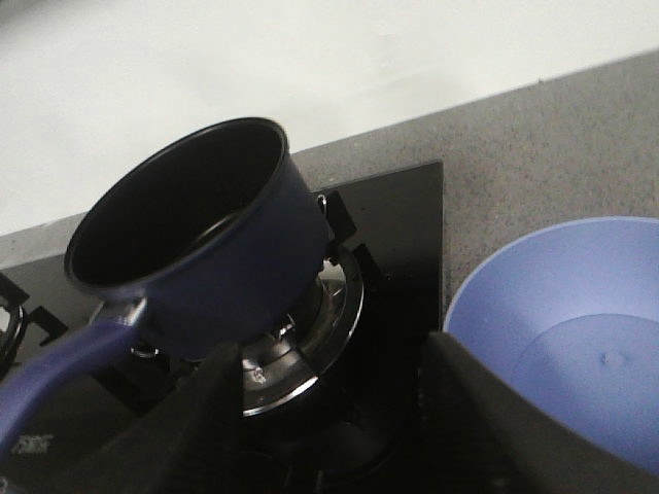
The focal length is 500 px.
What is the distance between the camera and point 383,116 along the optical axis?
58.6 cm

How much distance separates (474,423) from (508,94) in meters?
0.510

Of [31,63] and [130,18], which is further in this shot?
[31,63]

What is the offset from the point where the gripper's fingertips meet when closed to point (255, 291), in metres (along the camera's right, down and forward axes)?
(-0.049, 0.003, 0.194)

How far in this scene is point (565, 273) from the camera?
30.7 centimetres

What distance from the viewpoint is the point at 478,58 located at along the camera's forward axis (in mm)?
526

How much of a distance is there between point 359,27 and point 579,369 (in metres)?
0.385

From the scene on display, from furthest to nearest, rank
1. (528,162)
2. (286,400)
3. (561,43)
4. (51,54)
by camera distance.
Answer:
(51,54)
(561,43)
(528,162)
(286,400)

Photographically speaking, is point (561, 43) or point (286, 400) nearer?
point (286, 400)

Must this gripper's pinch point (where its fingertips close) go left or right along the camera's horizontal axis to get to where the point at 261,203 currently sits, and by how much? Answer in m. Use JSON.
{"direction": "left", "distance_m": 0.043}

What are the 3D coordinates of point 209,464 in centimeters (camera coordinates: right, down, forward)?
(-2.1, 3.9, 8.7)

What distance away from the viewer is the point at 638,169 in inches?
15.22

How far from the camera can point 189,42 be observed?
0.548 meters

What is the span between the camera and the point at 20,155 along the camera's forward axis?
690mm

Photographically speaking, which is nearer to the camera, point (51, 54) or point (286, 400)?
point (286, 400)

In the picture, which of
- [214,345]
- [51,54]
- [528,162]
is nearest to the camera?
[214,345]

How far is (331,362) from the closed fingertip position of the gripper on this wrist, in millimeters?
254

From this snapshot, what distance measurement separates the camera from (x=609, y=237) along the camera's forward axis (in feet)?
0.929

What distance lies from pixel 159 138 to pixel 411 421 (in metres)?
0.485

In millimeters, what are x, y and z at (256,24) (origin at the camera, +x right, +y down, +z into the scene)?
(-79, -220, 526)

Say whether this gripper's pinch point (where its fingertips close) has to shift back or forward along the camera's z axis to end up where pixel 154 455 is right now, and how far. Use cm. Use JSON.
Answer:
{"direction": "back", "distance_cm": 4.7}

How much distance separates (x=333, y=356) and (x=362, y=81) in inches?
12.73

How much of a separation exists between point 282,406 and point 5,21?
1.713 feet

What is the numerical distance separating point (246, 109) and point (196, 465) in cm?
55.5

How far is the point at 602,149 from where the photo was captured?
0.417 metres

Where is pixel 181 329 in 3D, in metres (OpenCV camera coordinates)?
(-0.093, 0.057, 0.309)

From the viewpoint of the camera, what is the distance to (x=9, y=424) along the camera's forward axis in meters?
0.226
